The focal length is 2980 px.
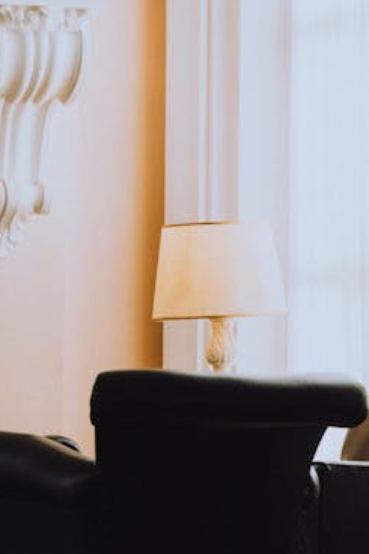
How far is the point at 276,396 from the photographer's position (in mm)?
6583

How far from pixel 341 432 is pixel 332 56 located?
1301 millimetres

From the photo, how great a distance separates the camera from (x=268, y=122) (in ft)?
34.9

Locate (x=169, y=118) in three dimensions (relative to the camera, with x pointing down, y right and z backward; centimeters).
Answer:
(-58, -6, -1092)

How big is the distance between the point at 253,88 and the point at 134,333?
1.01m

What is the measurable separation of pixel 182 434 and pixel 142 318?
4371 millimetres

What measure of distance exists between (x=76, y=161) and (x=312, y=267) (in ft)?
3.31

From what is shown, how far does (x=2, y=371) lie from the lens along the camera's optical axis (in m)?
10.1

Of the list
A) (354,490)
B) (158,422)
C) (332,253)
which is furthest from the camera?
(332,253)

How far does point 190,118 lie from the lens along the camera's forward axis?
10806 mm

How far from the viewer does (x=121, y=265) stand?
35.6 feet

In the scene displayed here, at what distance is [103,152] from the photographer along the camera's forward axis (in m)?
10.8

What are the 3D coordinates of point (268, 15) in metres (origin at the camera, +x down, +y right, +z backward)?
(-0.94, 0.30, -10.65)

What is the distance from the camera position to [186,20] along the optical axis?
35.7 ft

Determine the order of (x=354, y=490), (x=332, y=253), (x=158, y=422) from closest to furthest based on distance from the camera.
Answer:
(x=158, y=422) < (x=354, y=490) < (x=332, y=253)

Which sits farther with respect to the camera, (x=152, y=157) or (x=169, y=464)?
(x=152, y=157)

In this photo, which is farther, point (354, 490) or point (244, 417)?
point (354, 490)

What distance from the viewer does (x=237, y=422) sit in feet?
21.6

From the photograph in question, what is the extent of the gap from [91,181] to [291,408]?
4229 millimetres

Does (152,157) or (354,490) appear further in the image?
(152,157)

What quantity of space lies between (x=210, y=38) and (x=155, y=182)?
0.60 meters

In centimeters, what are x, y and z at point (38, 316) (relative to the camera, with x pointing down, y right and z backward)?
(14, -50, -1026)

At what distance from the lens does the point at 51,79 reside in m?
10.00
